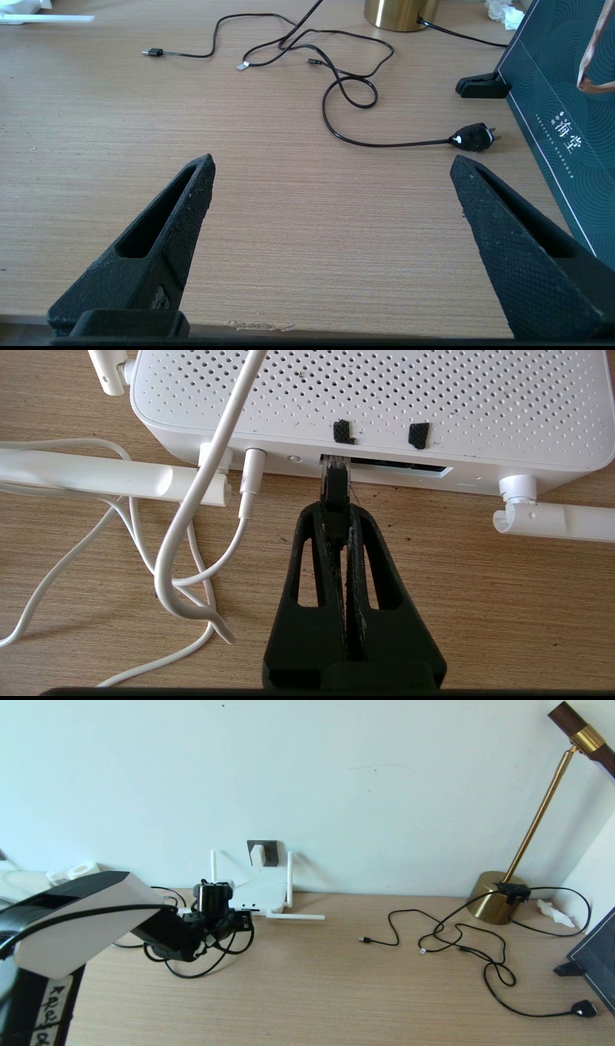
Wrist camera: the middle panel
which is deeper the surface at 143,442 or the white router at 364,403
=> The surface at 143,442.
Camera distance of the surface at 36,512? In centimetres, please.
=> 14.3 centimetres or so.
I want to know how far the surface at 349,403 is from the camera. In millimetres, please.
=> Close to 122 millimetres.
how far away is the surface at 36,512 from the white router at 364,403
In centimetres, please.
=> Close to 15.6 centimetres.
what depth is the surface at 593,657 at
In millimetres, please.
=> Maybe 138 millimetres.
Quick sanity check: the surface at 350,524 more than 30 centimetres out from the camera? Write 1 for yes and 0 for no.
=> 0
